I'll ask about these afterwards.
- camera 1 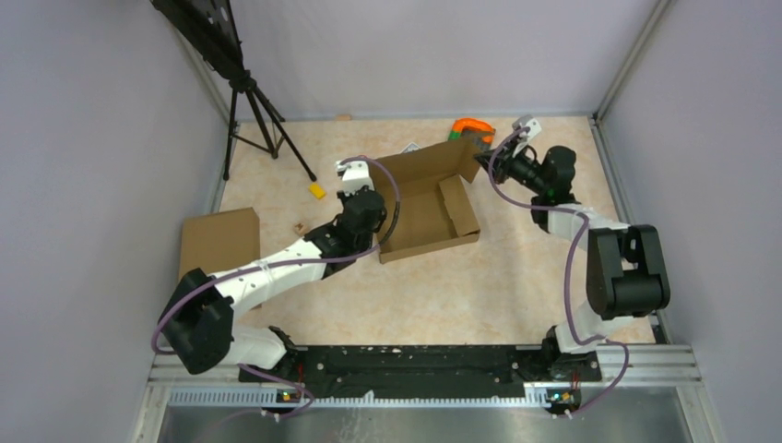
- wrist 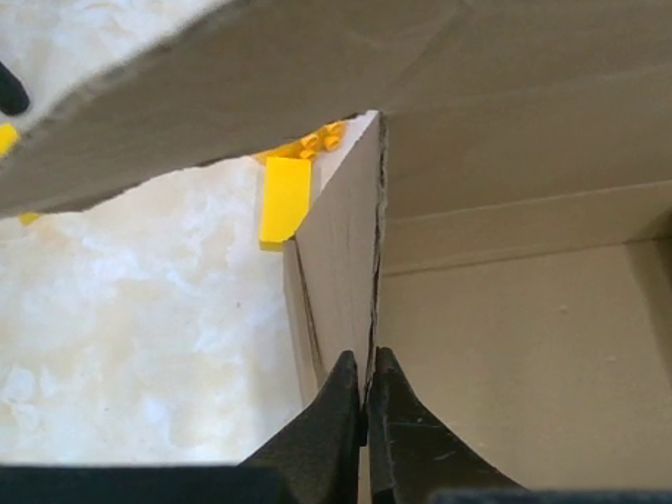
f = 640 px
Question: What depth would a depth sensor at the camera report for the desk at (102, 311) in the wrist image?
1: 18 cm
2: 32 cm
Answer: 2

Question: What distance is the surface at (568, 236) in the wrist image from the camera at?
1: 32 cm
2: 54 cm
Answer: 1

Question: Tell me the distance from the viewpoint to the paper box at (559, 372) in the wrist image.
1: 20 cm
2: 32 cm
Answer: 2

